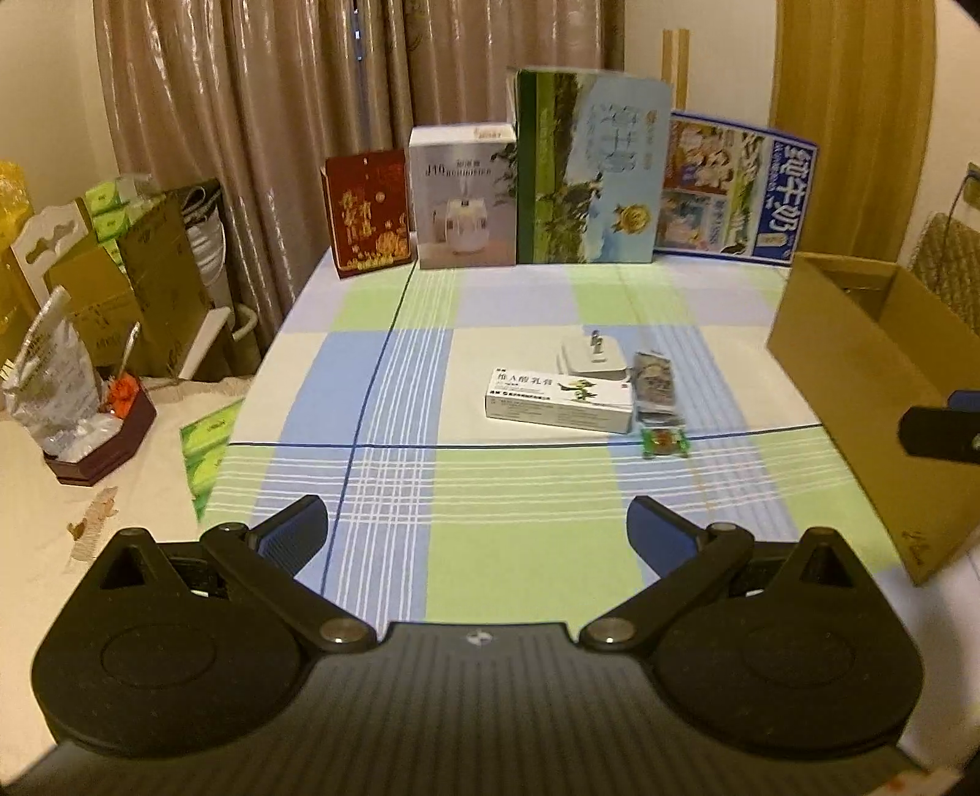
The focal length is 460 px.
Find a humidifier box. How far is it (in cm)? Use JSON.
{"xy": [460, 167], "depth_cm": 51.6}
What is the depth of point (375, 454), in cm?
37.4
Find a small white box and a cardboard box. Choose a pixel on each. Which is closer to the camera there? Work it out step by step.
Small white box: pixel (546, 399), depth ≈ 37.9 cm
Cardboard box: pixel (869, 346), depth ≈ 29.1 cm
Depths: 29.1 < 37.9
Answer: cardboard box
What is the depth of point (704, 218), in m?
0.600
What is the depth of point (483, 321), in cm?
51.4
